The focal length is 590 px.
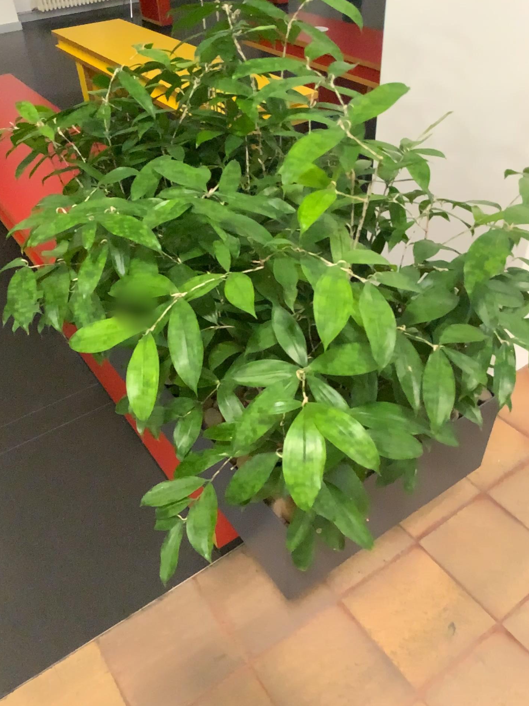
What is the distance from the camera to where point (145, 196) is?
88 centimetres

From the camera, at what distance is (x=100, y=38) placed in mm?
3715

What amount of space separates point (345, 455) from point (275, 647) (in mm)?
855

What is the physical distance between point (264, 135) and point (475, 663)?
46.4 inches

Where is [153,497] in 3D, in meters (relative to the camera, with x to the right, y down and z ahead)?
(-0.14, 0.18, 0.76)

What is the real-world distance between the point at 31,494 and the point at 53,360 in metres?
0.56

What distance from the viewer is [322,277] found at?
651 mm

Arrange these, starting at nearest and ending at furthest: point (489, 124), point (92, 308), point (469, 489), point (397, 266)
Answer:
point (397, 266) < point (92, 308) < point (489, 124) < point (469, 489)

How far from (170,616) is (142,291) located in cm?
88

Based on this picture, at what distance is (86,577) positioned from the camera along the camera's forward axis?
142 centimetres

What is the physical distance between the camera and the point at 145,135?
1242 mm

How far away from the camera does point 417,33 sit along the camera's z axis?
4.94ft

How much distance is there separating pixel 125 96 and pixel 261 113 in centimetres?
33

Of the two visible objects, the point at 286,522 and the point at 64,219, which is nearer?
the point at 64,219

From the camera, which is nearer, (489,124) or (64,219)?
(64,219)

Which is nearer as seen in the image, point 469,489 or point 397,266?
point 397,266

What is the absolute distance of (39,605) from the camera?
1.38 metres

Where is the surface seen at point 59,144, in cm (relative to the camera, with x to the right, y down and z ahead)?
(-43, -43, 121)

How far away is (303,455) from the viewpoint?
0.61 meters

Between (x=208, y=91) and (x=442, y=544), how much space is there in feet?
3.88

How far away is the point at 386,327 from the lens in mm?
641

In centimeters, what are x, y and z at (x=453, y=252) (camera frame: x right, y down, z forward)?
(44, -23, 136)

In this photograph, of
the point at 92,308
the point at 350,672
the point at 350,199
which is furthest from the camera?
the point at 350,672
